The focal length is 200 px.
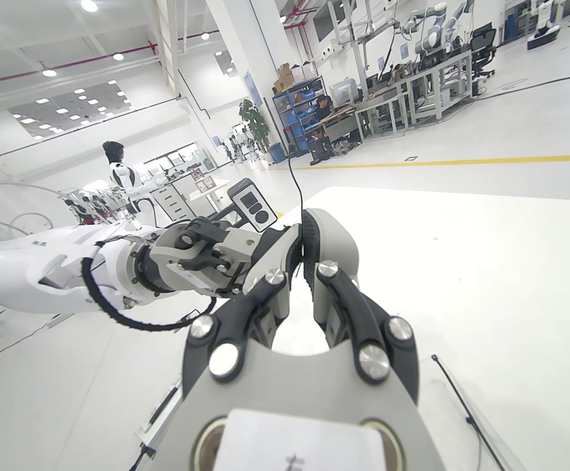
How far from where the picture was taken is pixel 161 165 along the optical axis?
591.8 cm

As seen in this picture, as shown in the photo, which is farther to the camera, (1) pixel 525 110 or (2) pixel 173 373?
(1) pixel 525 110

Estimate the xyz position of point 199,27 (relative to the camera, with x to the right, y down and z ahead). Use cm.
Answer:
(-292.2, -548.1, 566.6)

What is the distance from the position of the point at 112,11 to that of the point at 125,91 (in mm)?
1808

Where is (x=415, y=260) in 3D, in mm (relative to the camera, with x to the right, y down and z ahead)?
(212, 75, 369)

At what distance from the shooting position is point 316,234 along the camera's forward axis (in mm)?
103

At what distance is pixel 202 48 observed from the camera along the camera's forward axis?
5912 mm

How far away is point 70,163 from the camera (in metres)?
5.18

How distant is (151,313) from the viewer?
1.86 meters

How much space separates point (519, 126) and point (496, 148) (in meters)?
0.50

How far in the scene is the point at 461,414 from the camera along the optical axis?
0.645 feet

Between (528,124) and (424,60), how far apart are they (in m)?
1.91

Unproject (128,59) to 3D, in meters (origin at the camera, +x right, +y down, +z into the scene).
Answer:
(-4.886, -4.527, 5.593)

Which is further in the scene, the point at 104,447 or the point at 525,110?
the point at 525,110

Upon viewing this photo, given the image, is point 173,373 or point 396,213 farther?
point 173,373

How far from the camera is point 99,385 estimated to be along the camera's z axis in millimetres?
1368

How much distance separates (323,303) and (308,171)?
12.899 ft

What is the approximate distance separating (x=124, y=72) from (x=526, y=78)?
909.5cm

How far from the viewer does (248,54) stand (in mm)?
4222

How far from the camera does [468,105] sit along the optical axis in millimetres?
3188

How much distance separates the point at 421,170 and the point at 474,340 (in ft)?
7.50

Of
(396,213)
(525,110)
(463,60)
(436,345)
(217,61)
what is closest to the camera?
(436,345)

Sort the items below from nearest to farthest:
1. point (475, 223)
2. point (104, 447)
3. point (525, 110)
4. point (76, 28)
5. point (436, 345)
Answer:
point (436, 345) < point (475, 223) < point (104, 447) < point (525, 110) < point (76, 28)
